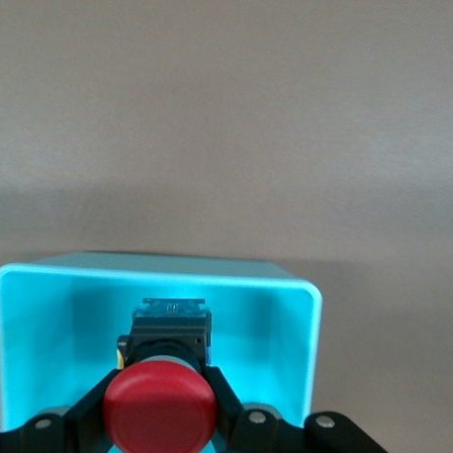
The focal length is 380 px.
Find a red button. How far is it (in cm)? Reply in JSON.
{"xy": [159, 405], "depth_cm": 12.0}
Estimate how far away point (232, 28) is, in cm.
21.3
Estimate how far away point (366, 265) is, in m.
0.230
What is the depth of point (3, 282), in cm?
17.3
